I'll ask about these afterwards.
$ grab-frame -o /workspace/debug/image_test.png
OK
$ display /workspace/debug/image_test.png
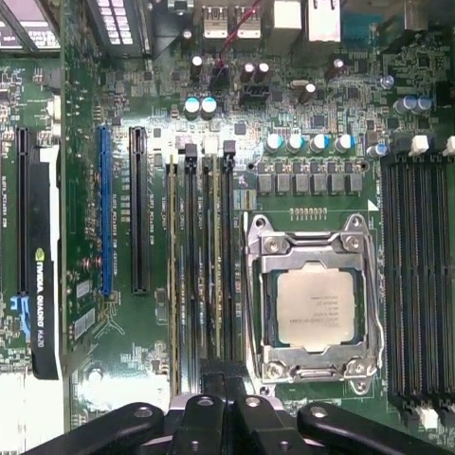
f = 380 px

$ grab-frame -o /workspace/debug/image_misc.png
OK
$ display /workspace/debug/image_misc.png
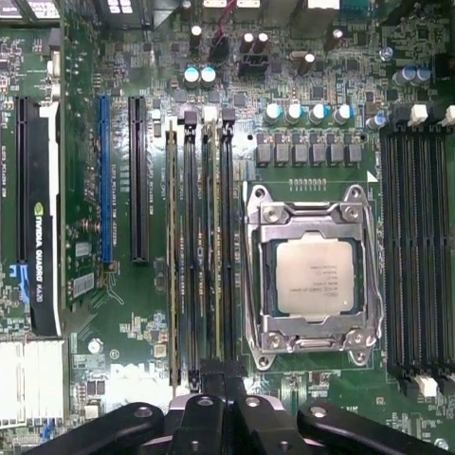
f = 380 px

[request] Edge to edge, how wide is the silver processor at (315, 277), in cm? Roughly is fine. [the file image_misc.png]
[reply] Approx. 4 cm.
